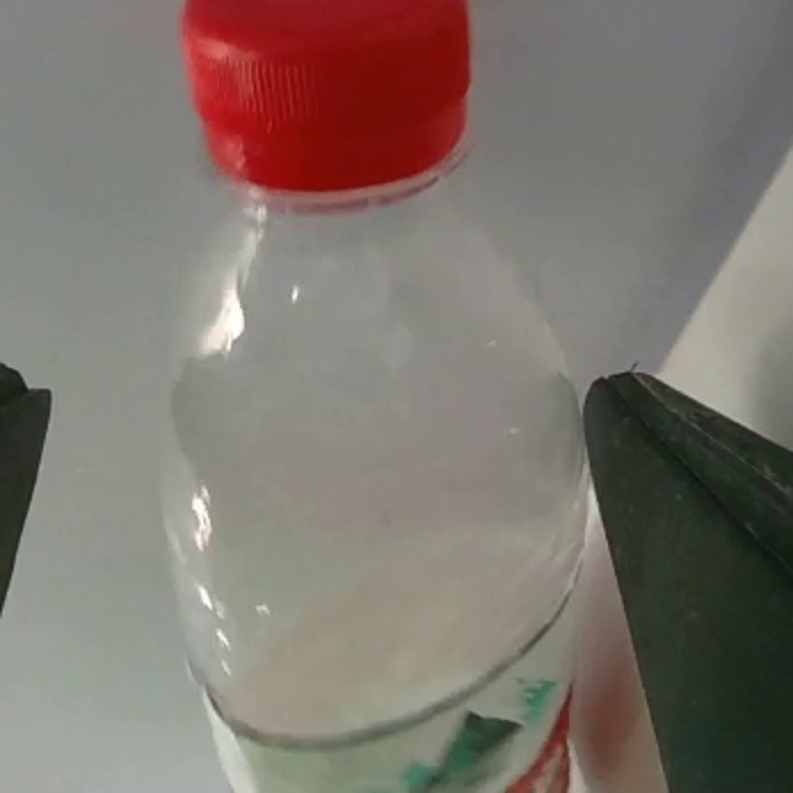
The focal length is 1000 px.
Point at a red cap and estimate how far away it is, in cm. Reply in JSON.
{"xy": [323, 28], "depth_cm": 10.5}
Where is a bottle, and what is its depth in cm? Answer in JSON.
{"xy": [378, 474], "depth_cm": 13.2}
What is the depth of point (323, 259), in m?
0.126
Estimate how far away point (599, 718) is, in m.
0.188
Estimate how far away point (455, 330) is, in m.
0.133
